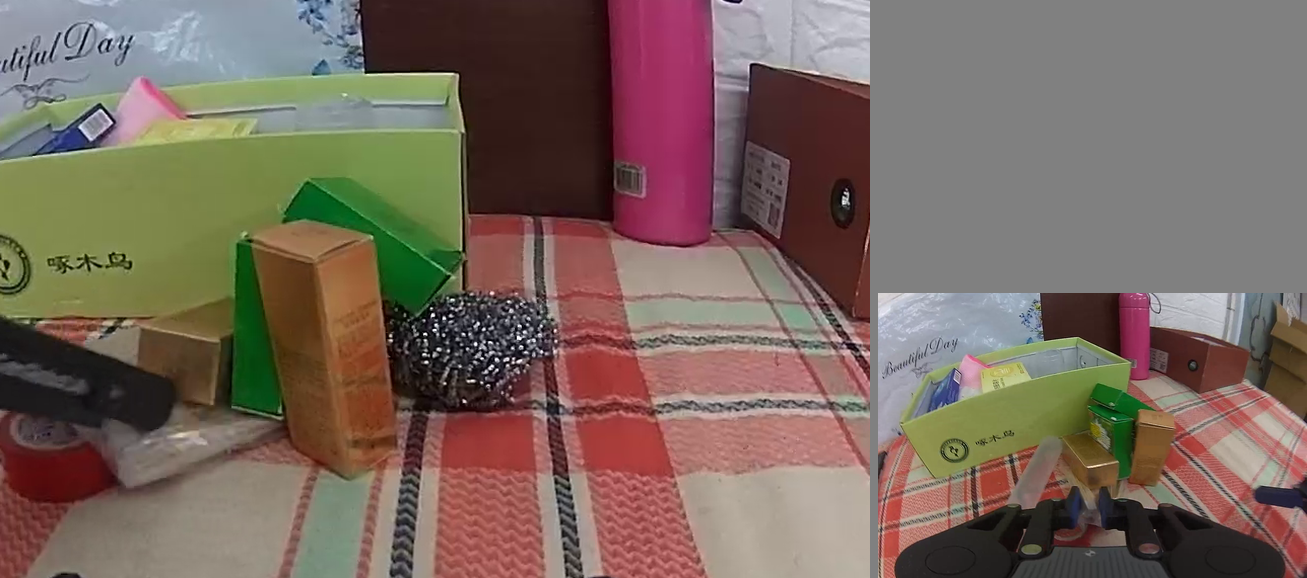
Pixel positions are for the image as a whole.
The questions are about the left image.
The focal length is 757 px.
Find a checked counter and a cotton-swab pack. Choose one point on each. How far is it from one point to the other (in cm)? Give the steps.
Checked counter: at (787, 470), depth ≈ 23.0 cm
Cotton-swab pack: at (182, 447), depth ≈ 24.9 cm
Offset in the image plane ≈ 21.0 cm
Depth offset = 24.9 - 23.0 = 1.9 cm
Distance = sqrt(offset in the image plane^2 + depth offset^2) = sqrt(21.0^2 + 1.9^2) = 21.1 cm
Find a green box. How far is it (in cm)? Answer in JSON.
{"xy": [167, 238], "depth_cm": 33.5}
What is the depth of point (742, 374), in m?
0.281
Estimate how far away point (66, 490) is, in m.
0.241
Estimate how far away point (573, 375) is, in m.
0.295
